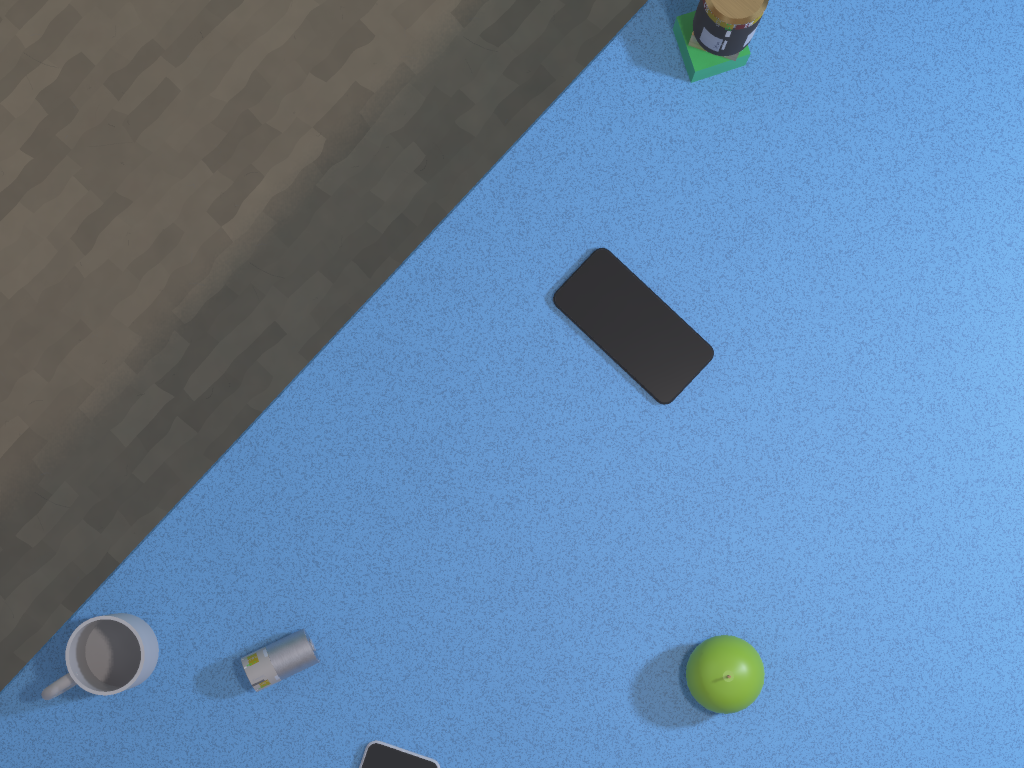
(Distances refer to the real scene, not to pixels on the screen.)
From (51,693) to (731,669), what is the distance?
58.3 centimetres

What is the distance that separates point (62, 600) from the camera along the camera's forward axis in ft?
9.166

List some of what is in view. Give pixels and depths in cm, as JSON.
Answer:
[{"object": "mug", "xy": [108, 656], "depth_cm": 213.4}]

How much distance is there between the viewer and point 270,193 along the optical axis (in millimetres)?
2825

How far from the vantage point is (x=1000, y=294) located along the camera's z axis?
2.159 m

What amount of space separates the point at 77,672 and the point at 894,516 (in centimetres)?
72.8

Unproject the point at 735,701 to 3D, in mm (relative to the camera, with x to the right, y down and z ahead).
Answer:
(192, 273, 2080)

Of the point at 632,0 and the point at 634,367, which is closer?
the point at 634,367

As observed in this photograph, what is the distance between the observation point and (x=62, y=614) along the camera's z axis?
109.95 inches

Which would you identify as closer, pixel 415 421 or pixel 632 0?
pixel 415 421

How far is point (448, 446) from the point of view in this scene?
215.1 cm

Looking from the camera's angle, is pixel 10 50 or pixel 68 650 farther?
pixel 10 50

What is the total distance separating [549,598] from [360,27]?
3.114ft

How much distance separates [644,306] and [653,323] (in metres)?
0.017

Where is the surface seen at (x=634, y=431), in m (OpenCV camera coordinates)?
(0.109, 0.042, 2.151)

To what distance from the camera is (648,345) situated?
2.148 m

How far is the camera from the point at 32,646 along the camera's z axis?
2.790 meters

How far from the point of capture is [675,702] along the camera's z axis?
2.135 m
